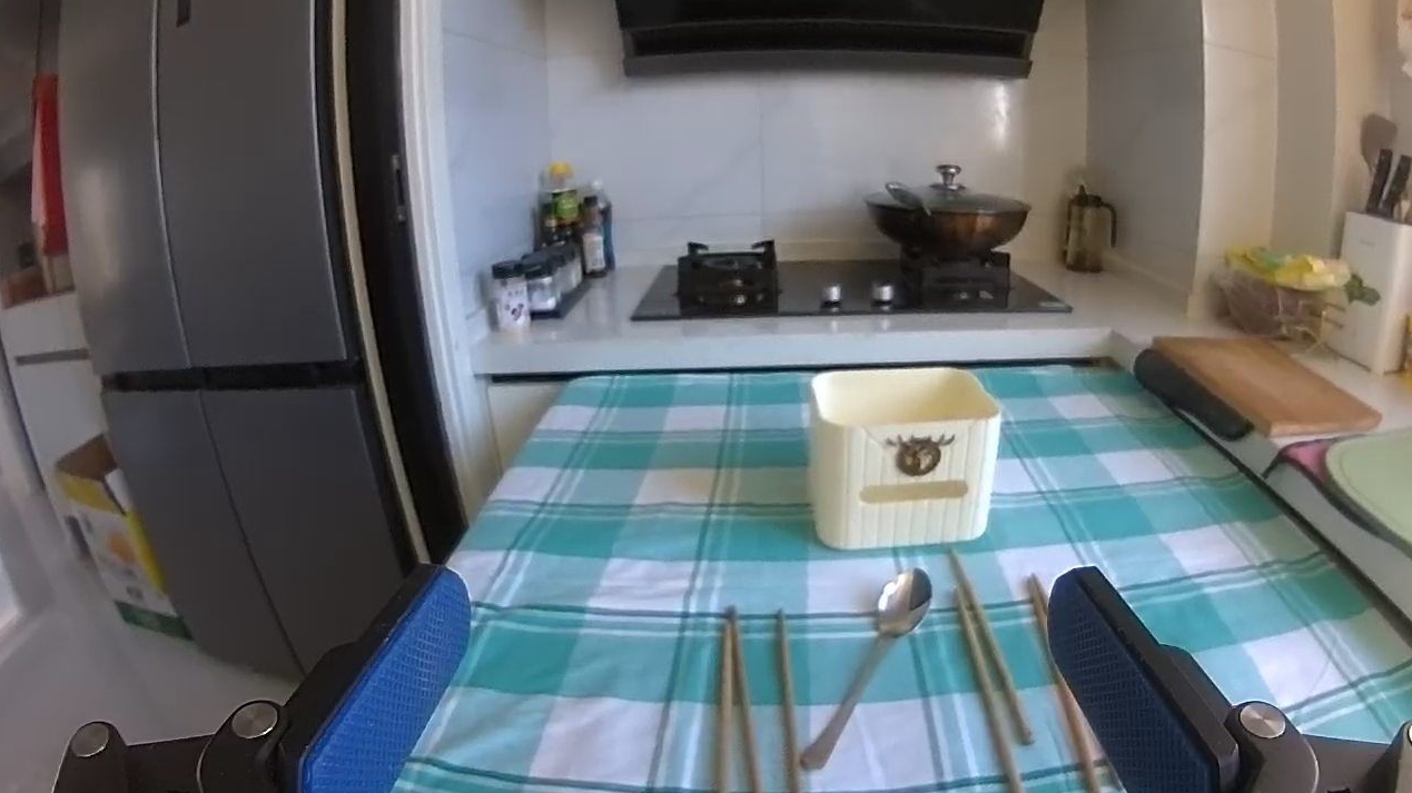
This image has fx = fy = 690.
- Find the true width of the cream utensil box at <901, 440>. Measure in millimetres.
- 165 millimetres.
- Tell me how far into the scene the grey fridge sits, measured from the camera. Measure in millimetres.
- 865 millimetres.
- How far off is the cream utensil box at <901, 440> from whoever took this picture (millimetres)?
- 561 millimetres.
